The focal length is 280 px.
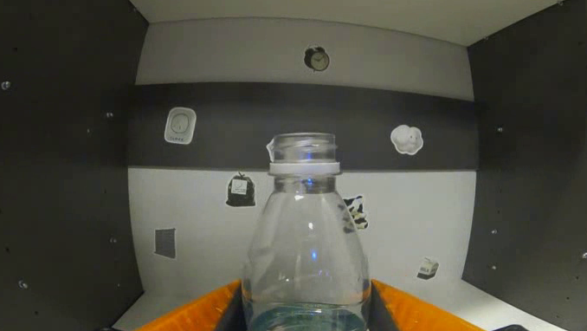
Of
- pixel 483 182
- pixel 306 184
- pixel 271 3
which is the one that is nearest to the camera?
pixel 306 184

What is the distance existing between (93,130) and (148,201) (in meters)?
0.129

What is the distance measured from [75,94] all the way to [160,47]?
0.163 meters

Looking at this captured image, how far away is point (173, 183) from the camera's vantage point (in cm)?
32.0

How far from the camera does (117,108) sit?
27.7 centimetres

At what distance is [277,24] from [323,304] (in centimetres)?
35.9

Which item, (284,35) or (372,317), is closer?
(372,317)

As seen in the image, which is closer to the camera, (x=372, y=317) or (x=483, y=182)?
(x=372, y=317)

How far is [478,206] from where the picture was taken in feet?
1.155

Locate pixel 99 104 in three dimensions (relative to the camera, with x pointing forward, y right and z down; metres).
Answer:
(0.235, -0.207, -0.072)

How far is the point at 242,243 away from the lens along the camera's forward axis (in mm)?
332

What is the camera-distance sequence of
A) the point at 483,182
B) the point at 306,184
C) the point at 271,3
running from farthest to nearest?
the point at 483,182 > the point at 271,3 > the point at 306,184

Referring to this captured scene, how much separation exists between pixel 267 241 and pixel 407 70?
1.124 feet

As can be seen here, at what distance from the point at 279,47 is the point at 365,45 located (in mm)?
119

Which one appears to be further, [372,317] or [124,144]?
[124,144]

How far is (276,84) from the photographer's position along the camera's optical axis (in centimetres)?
32.8

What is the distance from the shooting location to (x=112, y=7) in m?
0.207

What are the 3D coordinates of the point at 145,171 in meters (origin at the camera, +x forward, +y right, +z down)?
(0.315, -0.188, 0.008)

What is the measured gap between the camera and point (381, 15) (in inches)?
12.01

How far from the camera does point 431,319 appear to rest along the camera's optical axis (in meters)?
0.094

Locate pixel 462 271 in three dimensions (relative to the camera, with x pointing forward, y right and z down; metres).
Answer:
(0.369, 0.280, 0.203)

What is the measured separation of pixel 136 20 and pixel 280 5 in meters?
0.192

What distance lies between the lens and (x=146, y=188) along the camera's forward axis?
0.316 m
